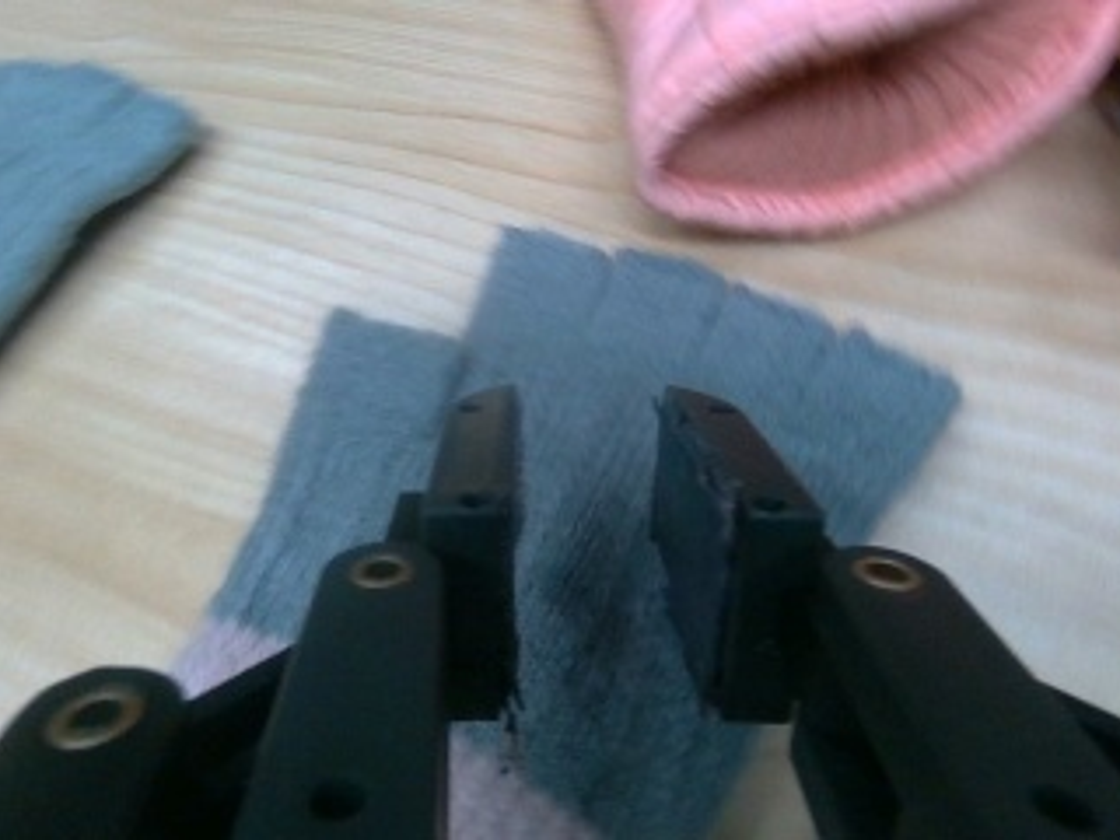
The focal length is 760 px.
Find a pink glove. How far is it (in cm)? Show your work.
Pixel: (820, 110)
Opposite edges: (631, 117), (1055, 117)
Size in pixels = 1055 − 631 = 424 px
Actual size ≈ 8.2 cm
Depth = focal length × actual size / size in pixels = 760 × 8.2 / 424 = 14.7 cm
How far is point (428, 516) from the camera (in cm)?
7.3
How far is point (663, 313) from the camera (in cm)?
15.3
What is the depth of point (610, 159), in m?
0.183
